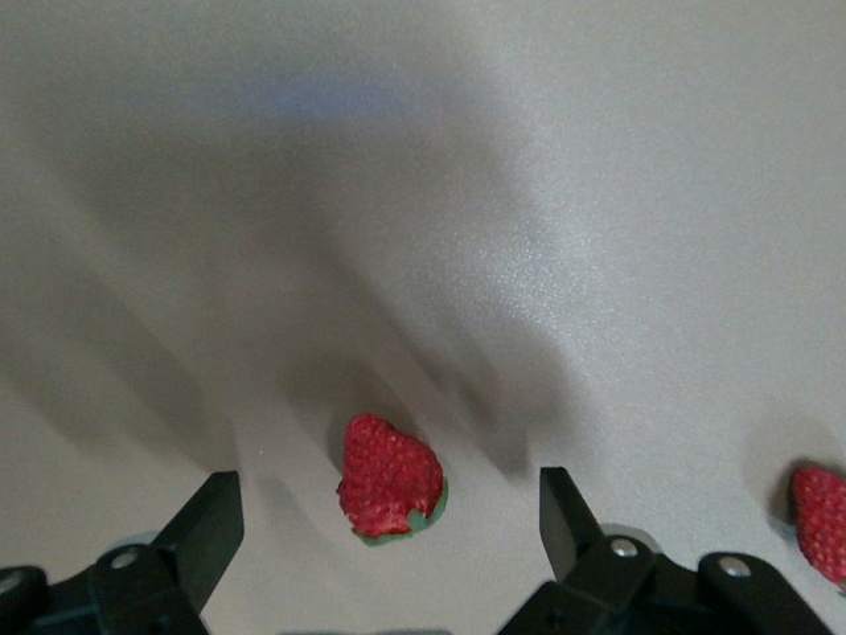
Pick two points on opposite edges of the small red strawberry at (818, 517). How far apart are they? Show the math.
Real span ~ 3.0 cm
Endpoints: (818, 467), (818, 570)
Apparent span = 570 - 467 = 103 px
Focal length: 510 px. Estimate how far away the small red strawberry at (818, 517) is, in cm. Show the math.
Distance from the camera = focal length * real span / apparent span = 510 * 3.0 / 103 = 14.9 cm
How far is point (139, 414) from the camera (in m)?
0.15
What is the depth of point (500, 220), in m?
0.14
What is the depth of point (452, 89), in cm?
13.4
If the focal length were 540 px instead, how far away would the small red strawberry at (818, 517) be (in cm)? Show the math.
Distance from the camera = focal length * real span / apparent span = 540 * 3.0 / 103 = 15.7 cm
